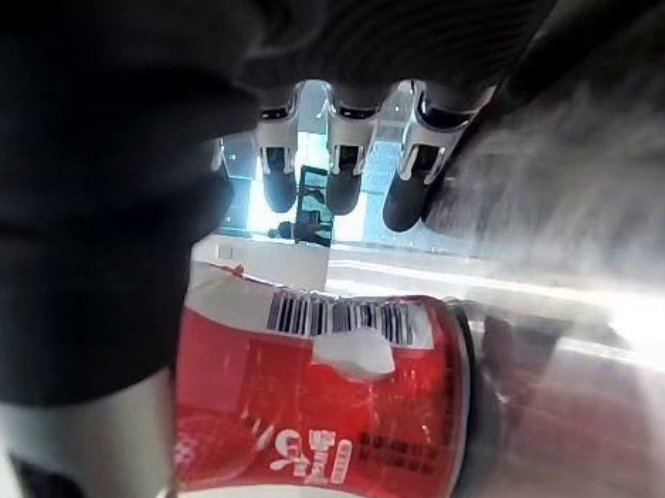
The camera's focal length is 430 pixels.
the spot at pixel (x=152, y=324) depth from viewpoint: 5.8 centimetres
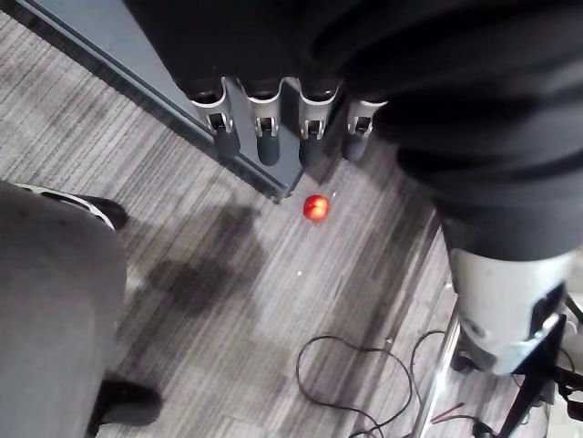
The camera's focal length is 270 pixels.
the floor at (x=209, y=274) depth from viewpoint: 59.5 centimetres
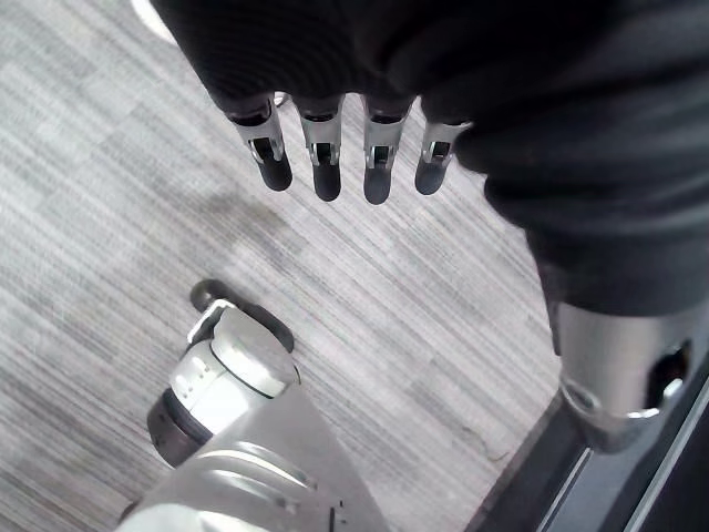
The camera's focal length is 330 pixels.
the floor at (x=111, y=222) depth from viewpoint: 49.6 centimetres
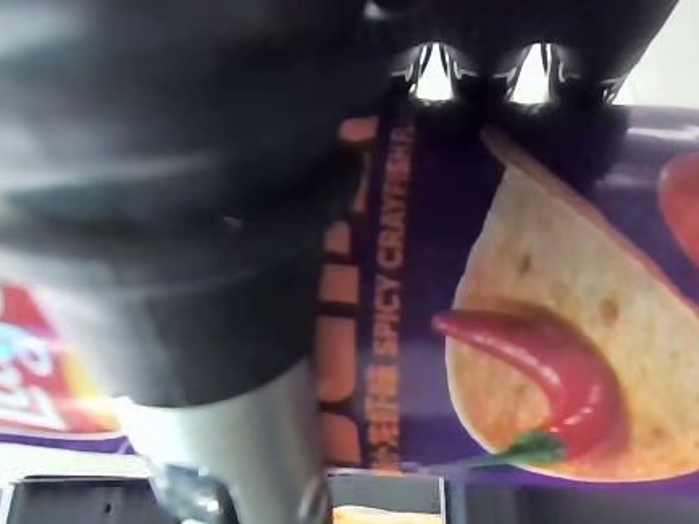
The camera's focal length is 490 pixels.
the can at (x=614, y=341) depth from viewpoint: 6.8 centimetres
